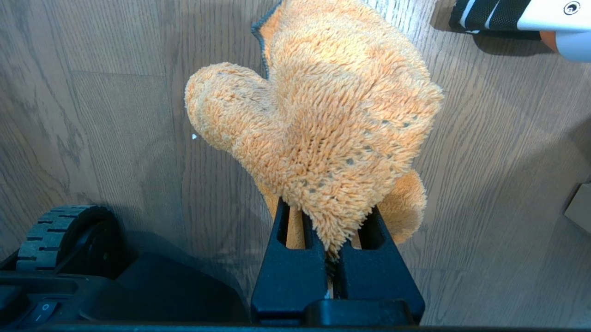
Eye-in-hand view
How far is point [558, 312] beyond point [113, 27] as seen from the camera? Give it in cm. -> Around 17.2 centimeters.
When you look at this picture and think about how far things are from the camera, which would you say is nearer, point [110, 138] or point [514, 299]? -> Point [110, 138].
Need to know the nearer one: point [434, 286] or point [460, 96]. -> Point [460, 96].
How far off is point [537, 318] from whoever took this picture? Give it in cm. -> Around 54.3 centimeters.
I'm wondering how far point [434, 286] is from point [558, 312]. Give it in cm. -> Around 23.7 centimeters.
